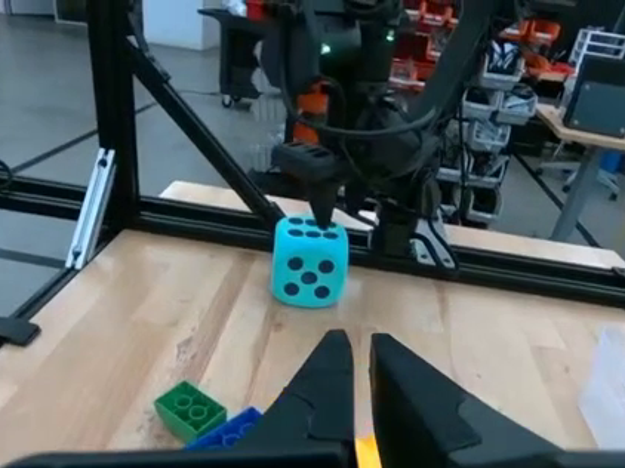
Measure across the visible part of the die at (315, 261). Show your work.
Actual size ≈ 7.9 cm
Opposite edges: (273, 259), (347, 264)
Apparent size = √((347 − 273)² + (264 − 259)²) = 74 px
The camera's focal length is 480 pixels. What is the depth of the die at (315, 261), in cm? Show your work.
Distance from the camera = focal length × actual size ÷ apparent size = 480 × 7.9 ÷ 74 = 51.2 cm
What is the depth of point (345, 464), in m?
0.037
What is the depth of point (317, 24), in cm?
36.5
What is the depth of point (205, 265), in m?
0.586
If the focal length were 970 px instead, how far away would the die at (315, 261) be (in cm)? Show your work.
Distance from the camera = focal length × actual size ÷ apparent size = 970 × 7.9 ÷ 74 = 103.6 cm
